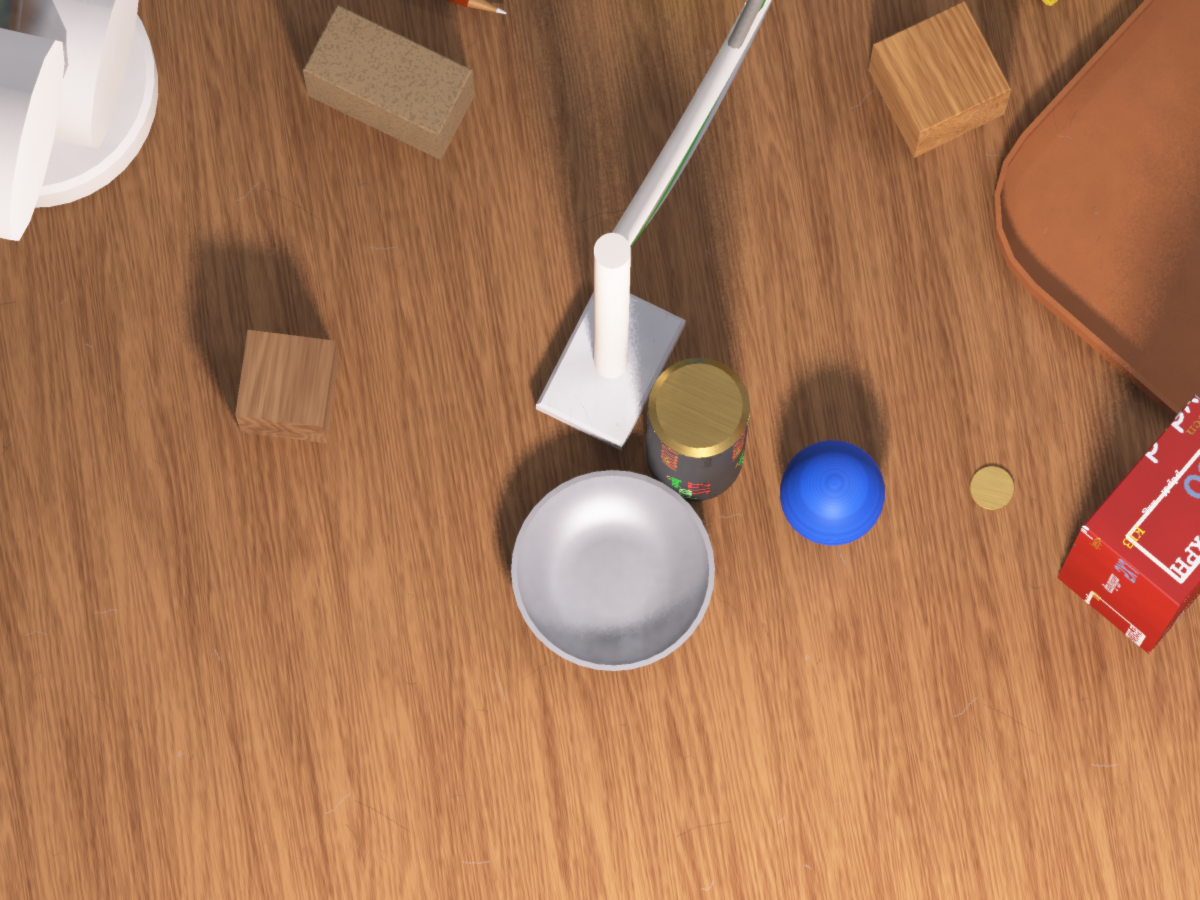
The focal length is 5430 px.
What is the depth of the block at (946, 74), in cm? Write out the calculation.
Real size ~ 6.6 cm
Endpoints: (887, 104), (992, 52)
Size in the image = sqrt((992 - 887)**2 + (104 - 52)**2) = 117 px
Depth = focal length * real size / size in the image = 5430 * 6.6 / 117 = 306.3 cm
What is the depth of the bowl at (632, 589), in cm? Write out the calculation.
Real size ~ 10.8 cm
Endpoints: (542, 499), (684, 641)
Size in the image = sqrt((684 - 542)**2 + (641 - 499)**2) = 201 px
Depth = focal length * real size / size in the image = 5430 * 10.8 / 201 = 291.8 cm
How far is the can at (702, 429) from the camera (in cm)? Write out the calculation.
Real size ~ 5.1 cm
Endpoints: (647, 426), (746, 433)
Size in the image = sqrt((746 - 647)**2 + (433 - 426)**2) = 99 px
Depth = focal length * real size / size in the image = 5430 * 5.1 / 99 = 279.7 cm
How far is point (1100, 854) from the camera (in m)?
2.910
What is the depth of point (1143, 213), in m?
2.975
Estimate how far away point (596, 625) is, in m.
2.930
